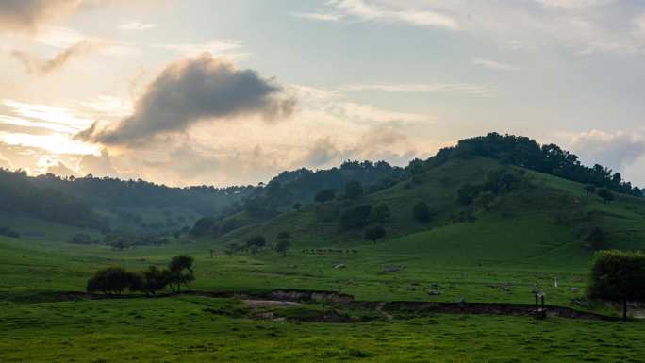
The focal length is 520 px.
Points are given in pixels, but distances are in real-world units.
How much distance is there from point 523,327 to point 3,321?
173 feet

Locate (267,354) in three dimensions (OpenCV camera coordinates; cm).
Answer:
(-430, 1344, 4038)

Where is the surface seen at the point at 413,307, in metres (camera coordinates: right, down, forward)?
(12.20, 16.94, 69.50)

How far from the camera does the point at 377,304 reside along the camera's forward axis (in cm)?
7212

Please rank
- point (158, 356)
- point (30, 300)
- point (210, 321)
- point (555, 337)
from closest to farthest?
point (158, 356)
point (555, 337)
point (210, 321)
point (30, 300)

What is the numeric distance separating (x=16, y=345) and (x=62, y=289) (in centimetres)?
3731

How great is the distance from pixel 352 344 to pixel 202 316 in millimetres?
22764

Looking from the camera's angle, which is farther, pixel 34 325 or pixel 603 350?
pixel 34 325

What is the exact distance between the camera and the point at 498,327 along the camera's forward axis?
5344cm

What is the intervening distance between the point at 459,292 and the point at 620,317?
22.0 metres

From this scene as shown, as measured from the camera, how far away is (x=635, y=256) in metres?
62.0

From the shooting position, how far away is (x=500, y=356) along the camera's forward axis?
131 ft

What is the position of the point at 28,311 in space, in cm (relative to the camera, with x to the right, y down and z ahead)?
(-3215, 1424, 5675)

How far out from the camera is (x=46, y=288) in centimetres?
7575

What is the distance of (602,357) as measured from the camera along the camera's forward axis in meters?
39.2

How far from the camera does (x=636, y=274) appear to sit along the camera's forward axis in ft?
199

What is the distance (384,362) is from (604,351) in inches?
740

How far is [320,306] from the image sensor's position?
7056 centimetres

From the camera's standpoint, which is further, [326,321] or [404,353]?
[326,321]

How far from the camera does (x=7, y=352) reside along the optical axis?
130 ft

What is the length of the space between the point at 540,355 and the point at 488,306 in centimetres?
2789

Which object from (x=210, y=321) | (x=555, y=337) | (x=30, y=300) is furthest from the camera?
(x=30, y=300)

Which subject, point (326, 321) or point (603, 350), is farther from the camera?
point (326, 321)
